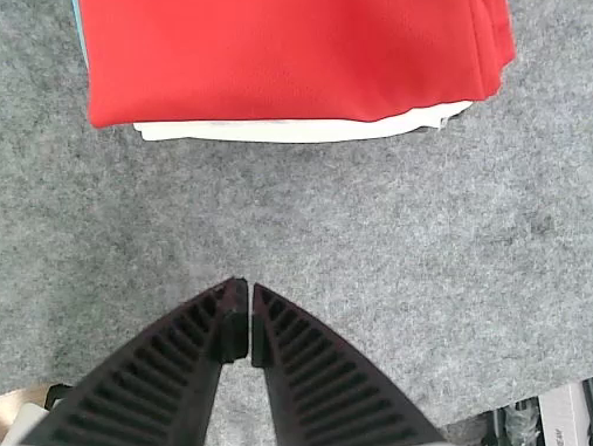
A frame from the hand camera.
1. In this image, is the spot at pixel column 284, row 285 over 19 inches away from the camera? Write 1 for yes and 0 for no.
0
2. The white shirt at column 285, row 130 from the spot at pixel column 394, row 57, distance?
2.2 inches
3. From the camera, how far is the white shirt at column 285, row 130?
8.4 inches
4. Let me know whether the spot at pixel column 471, row 330 is farther from the camera than 9 inches. Write 1 for yes and 0 for no.
1
5. Judge whether the spot at pixel column 8, row 1 lies more than 4 inches away from the camera. Write 1 for yes and 0 for no.
1
6. What's the 3D distance the spot at pixel column 471, row 330 to the spot at pixel column 8, row 1?
11.0 inches
